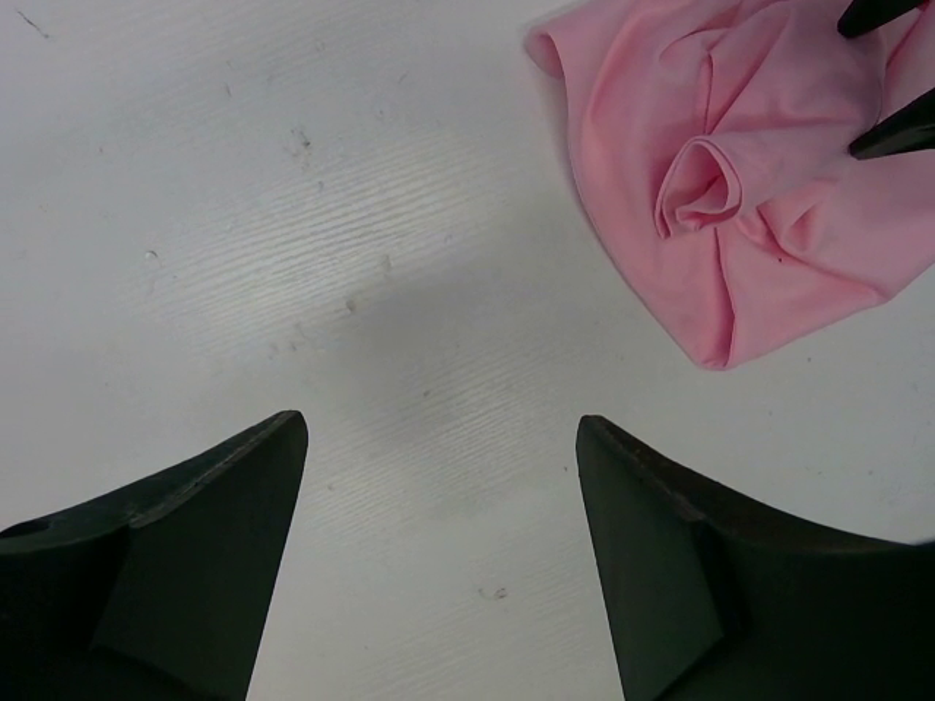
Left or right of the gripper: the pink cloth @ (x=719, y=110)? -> right
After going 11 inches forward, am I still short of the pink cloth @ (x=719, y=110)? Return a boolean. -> false
